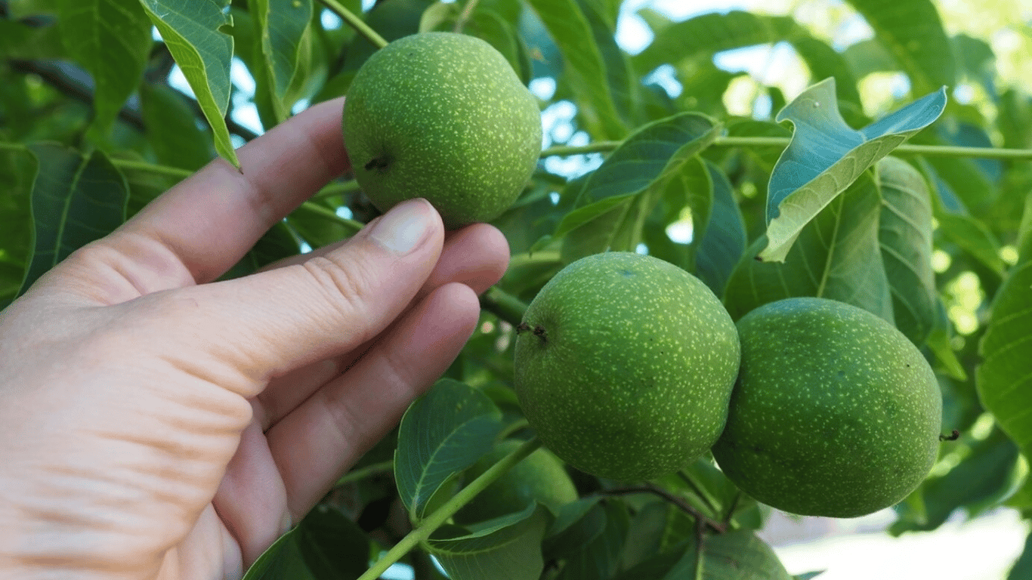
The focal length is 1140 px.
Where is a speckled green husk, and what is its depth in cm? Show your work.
Pixel: (829, 410)
Edge pixels: (750, 313), (901, 498)
Apparent size = √((901 − 750)² + (498 − 313)²) = 239 px
Real size ≈ 4.9 cm
Depth = focal length × real size / apparent size = 1140 × 4.9 / 239 = 23.4 cm
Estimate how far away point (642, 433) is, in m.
0.224
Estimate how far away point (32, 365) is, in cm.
21.4
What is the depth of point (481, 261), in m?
0.270
